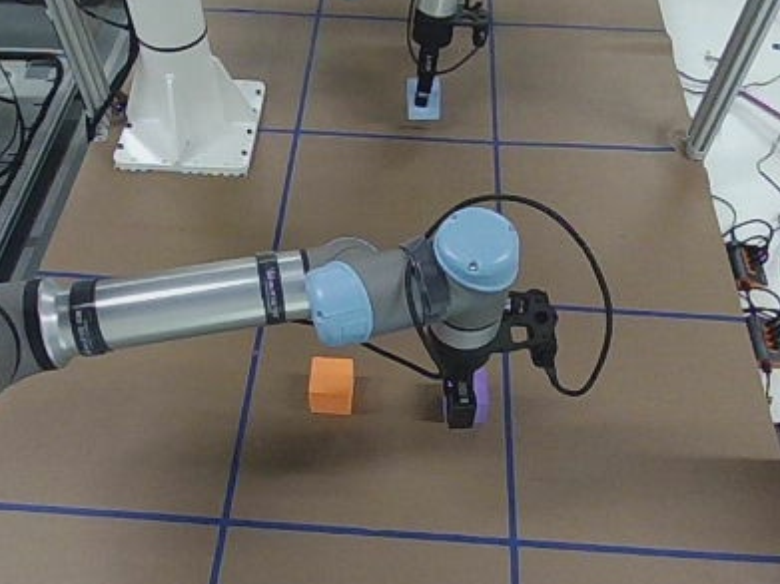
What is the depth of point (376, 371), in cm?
115.7
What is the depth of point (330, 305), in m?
0.643
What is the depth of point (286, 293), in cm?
75.8
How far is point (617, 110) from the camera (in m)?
1.524
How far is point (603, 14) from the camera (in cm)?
171.8
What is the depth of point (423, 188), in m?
1.391
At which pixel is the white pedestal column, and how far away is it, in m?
(184, 110), 1.364 m
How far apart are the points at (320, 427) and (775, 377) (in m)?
0.793
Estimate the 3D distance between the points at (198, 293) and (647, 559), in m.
0.697
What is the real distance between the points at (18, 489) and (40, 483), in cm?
3.0
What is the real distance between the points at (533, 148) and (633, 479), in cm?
69.3
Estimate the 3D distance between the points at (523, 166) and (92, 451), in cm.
92.6
